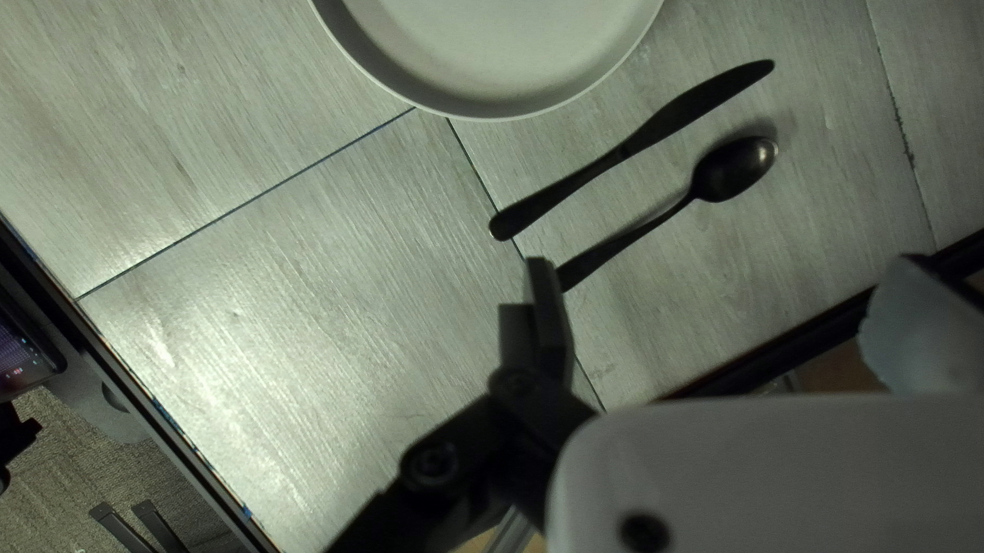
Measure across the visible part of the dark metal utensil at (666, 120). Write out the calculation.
Actual size: about 23.6 cm
Edges: (491, 233), (762, 60)
Size in pixels = sqrt((762 - 491)^2 + (233 - 60)^2) = 322 px
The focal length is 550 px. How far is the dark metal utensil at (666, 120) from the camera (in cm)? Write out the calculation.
Distance from the camera = focal length * actual size / size in pixels = 550 * 23.6 / 322 = 40.3 cm
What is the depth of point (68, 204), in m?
0.389
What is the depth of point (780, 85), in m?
0.409
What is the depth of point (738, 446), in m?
0.076
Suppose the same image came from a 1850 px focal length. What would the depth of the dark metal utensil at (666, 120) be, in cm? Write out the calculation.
Distance from the camera = focal length * actual size / size in pixels = 1850 * 23.6 / 322 = 135.6 cm
